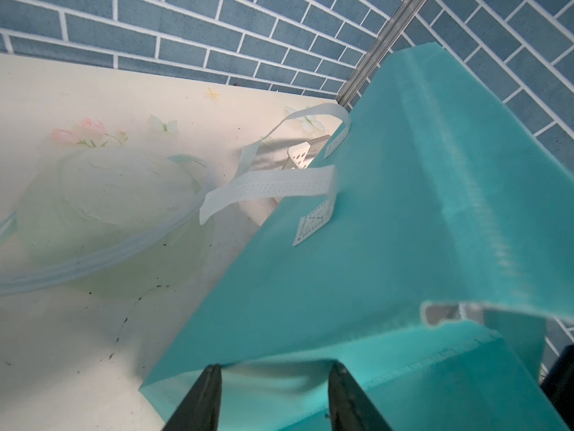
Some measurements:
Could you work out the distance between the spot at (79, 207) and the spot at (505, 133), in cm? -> 34.1 centimetres
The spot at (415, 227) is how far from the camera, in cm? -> 7.3 centimetres
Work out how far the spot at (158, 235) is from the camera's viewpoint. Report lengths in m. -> 0.279 metres
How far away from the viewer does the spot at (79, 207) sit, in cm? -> 25.0 centimetres
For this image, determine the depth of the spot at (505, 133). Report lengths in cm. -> 8.8 centimetres
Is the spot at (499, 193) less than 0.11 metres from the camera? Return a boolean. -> true
